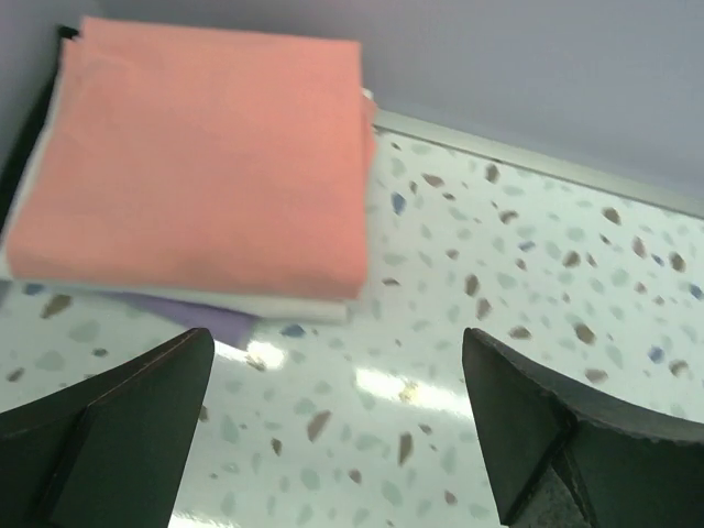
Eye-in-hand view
What advance is still needed to bring the fingertips level with the pink cloth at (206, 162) in millimeters? Answer: 201
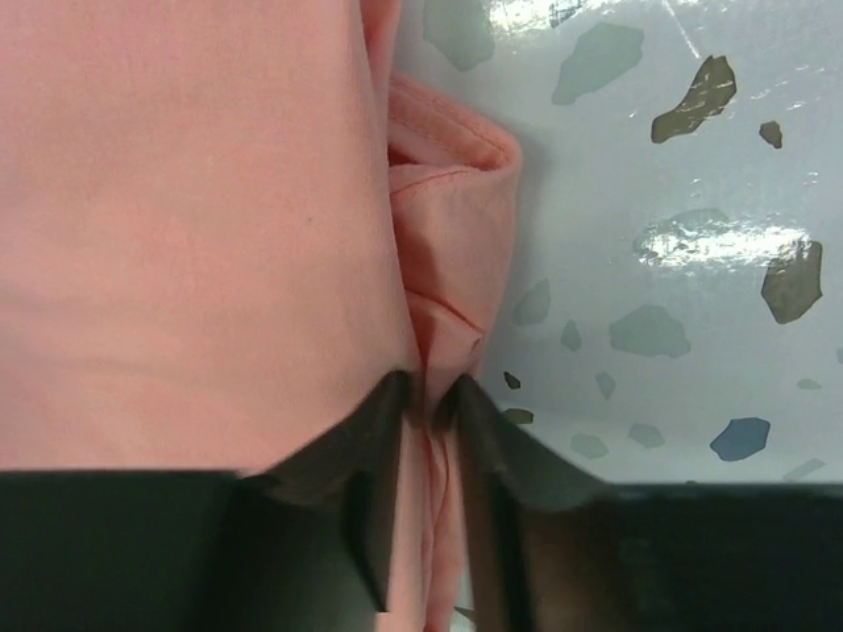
What advance is still needed to bring the fingertips level with the pink cloth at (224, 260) in millimeters? Answer: 18
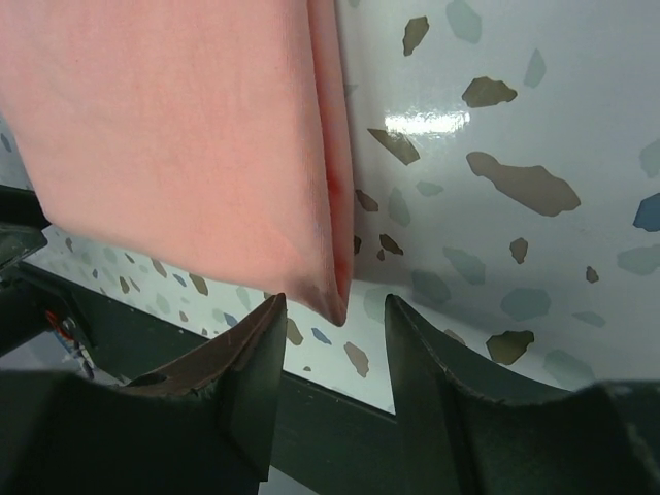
What advance is still needed to bring the fingertips level with the pink cloth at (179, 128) in millimeters? Answer: 48
